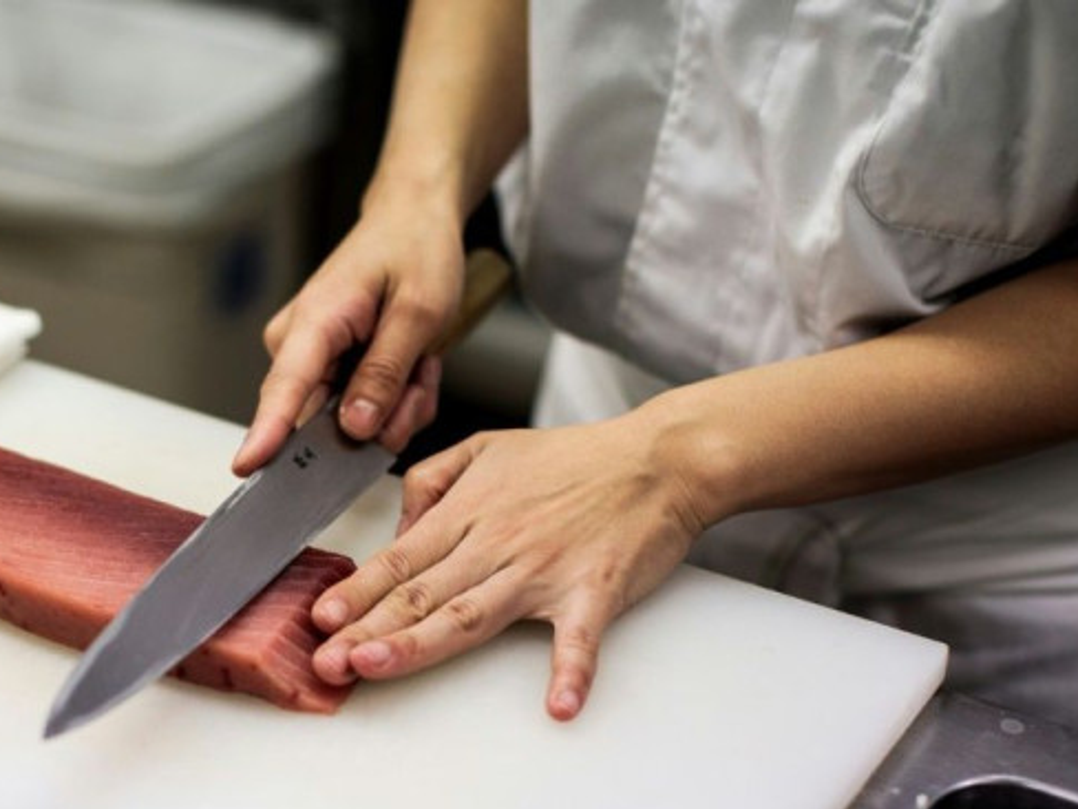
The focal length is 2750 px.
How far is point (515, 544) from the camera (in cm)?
119.5
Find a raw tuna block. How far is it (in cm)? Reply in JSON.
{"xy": [98, 566], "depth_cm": 118.5}
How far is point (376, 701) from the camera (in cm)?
115.5
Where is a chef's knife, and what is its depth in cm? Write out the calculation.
Pixel: (248, 538)
Edge pixels: (49, 737), (509, 268)
Span in pixels = √((509 − 49)² + (737 − 268)²) = 657 px
True span ≈ 28.3 cm
Depth = focal length × true span ÷ span in pixels = 2750 × 28.3 ÷ 657 = 118.5 cm
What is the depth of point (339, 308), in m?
1.297
